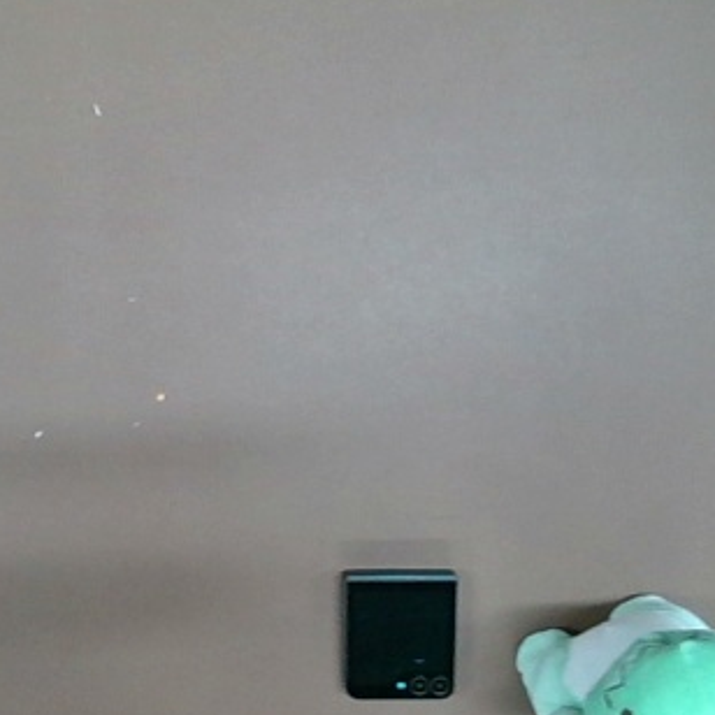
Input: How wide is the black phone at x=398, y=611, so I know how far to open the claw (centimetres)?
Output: From the image, the width of the black phone at x=398, y=611 is estimated at 6.9 centimetres.
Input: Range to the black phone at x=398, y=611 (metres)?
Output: The black phone at x=398, y=611 has a depth from the camera of 0.568 metres.
